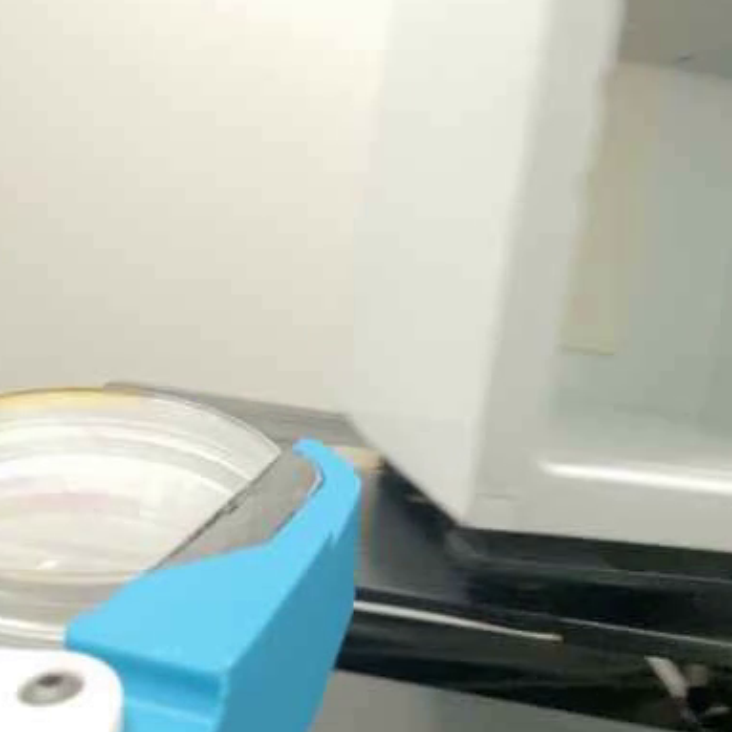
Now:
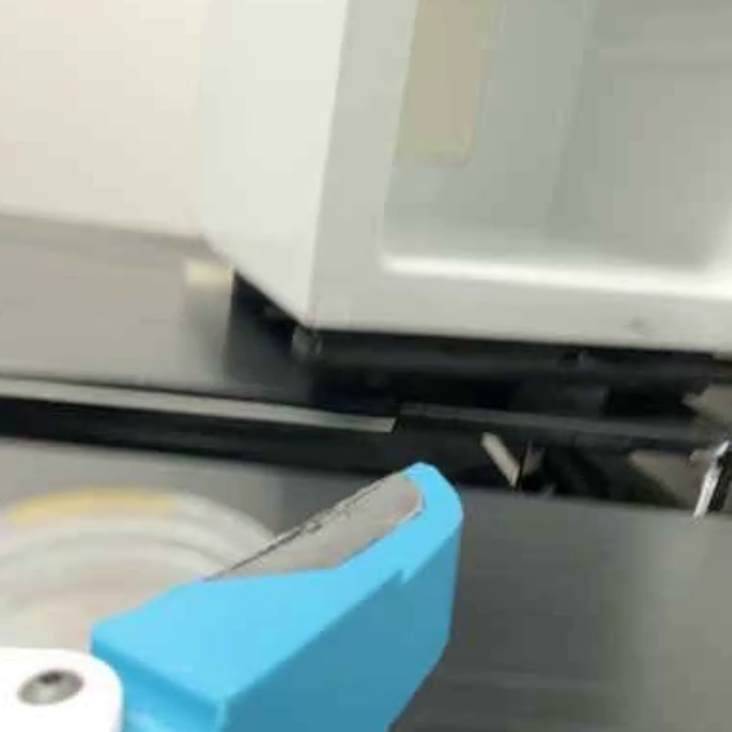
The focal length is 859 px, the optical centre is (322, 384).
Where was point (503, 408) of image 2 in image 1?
[675, 625]
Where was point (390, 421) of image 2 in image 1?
[549, 636]
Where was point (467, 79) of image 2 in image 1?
[613, 277]
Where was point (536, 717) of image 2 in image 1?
out of view
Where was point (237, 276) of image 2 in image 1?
[385, 463]
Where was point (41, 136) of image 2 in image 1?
[196, 322]
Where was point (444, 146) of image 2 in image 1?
[590, 340]
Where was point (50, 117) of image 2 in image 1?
[206, 305]
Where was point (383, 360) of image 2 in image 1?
[541, 566]
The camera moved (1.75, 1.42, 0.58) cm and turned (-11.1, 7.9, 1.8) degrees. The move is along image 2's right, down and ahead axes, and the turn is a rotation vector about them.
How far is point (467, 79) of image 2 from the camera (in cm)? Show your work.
Same point in image 1: (613, 277)
Lens distortion: small
With the camera's turn undone = (613, 277) rotated by (11.1, -7.9, -1.8) degrees = (489, 101)
Parallax in x = 489 - 467 = 22 px
Pixels from centre = 489 - 322 = 167 px
Depth = (focal length * move right - pixels from centre * move ahead) / parallax = (859 * 1.75 - 167 * 0.58) / 22 = (1503.25 - 96.86) / 22 = 1406.39 / 22 = 63.9 cm
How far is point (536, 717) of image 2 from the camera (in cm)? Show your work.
Same point in image 1: out of view, so can't triangulate
Estimated depth ≈ 19.7 cm
